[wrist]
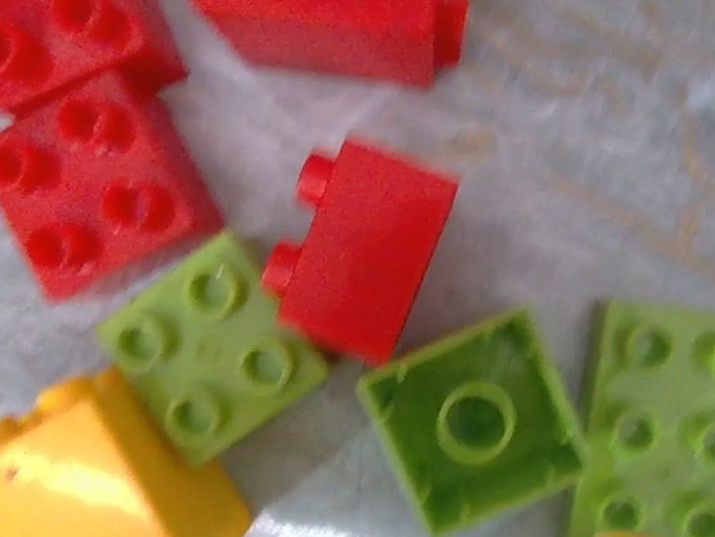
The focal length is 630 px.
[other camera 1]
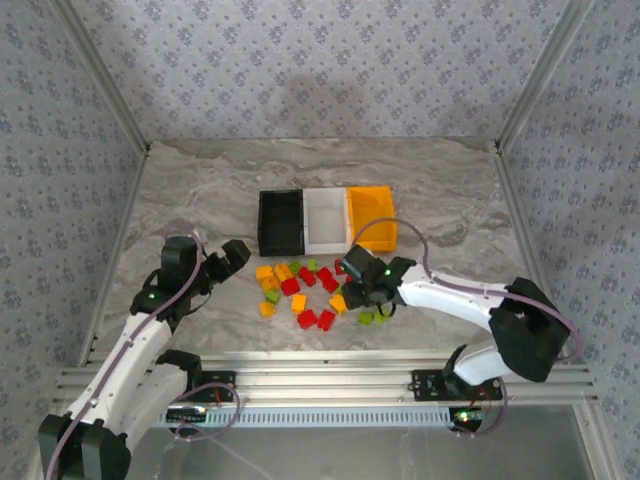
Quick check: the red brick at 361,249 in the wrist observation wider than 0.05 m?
Nope
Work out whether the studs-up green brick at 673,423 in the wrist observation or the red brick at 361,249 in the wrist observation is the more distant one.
The studs-up green brick
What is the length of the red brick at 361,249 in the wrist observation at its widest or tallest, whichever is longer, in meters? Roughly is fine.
0.03 m
